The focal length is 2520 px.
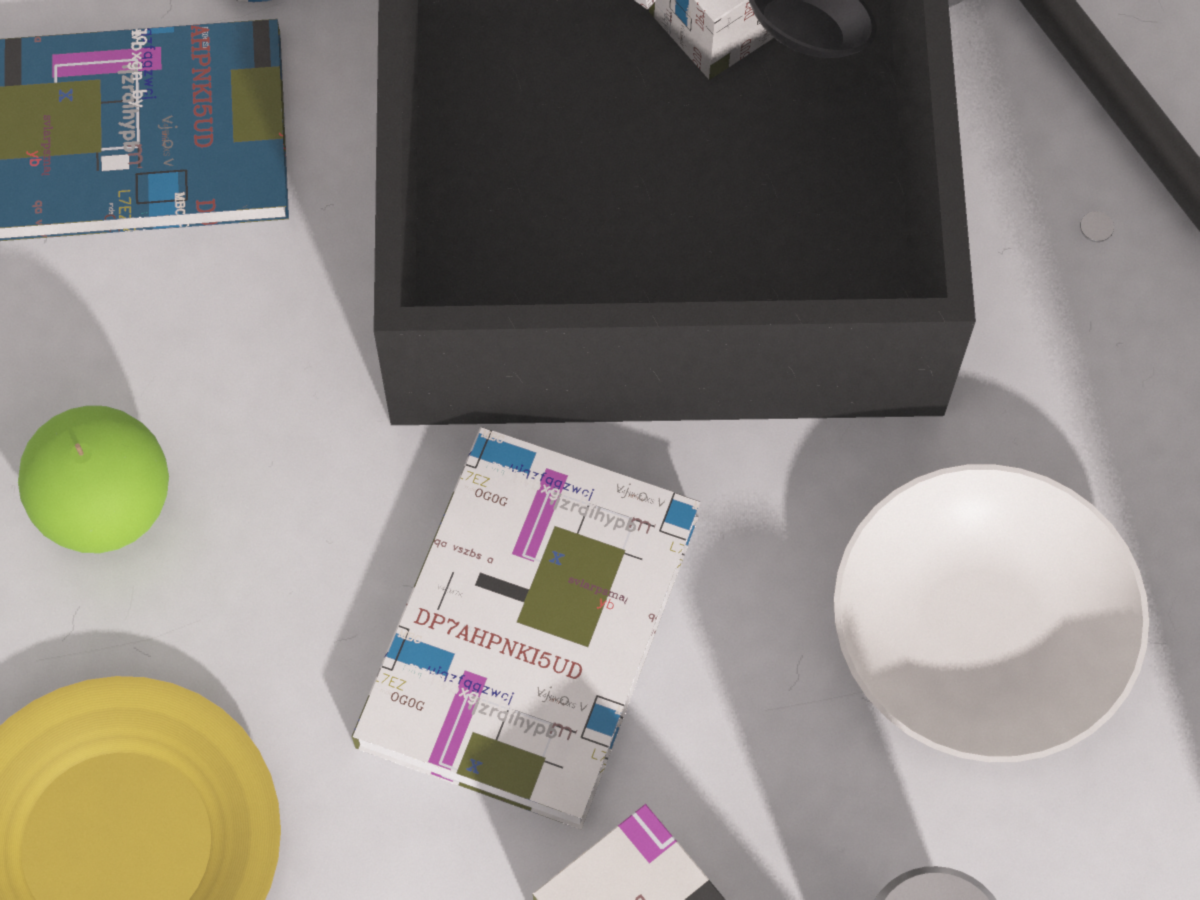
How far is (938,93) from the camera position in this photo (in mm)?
1306

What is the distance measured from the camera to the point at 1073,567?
4.331 feet

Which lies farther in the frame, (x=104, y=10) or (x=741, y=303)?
(x=104, y=10)

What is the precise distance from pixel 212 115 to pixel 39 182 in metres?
0.103

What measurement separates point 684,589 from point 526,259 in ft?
0.691

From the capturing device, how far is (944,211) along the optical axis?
1.279 metres

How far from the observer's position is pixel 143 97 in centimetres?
142.2

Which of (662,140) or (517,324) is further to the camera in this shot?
(662,140)

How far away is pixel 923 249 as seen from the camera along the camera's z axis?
134.3 centimetres

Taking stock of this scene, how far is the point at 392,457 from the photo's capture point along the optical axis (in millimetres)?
1356

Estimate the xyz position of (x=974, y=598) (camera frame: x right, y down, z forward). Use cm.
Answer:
(19.7, 7.8, 132.3)

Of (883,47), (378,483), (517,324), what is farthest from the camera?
(883,47)

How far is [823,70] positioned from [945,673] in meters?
0.365

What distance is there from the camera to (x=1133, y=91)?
141.6 centimetres

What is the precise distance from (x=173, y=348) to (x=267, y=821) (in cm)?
27.7

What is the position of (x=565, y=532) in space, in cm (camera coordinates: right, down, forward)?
(-1.8, 4.3, 131.5)

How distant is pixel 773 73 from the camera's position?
1445 mm

